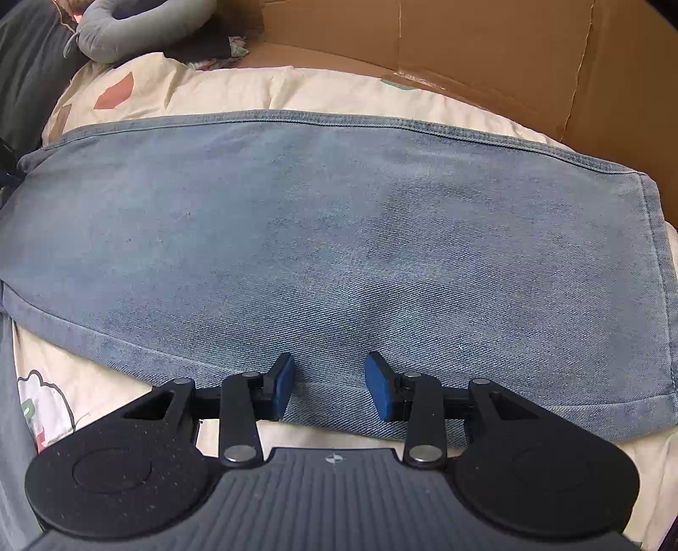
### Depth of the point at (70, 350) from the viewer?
Looks like 17.1 centimetres.

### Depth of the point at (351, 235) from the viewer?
Looks like 18.0 centimetres.

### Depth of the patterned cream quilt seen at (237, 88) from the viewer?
Looks like 28.7 centimetres.

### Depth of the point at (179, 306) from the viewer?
Looks like 17.3 centimetres.

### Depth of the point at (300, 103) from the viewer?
Looks like 25.4 centimetres.

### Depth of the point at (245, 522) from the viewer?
Looks like 3.7 centimetres.

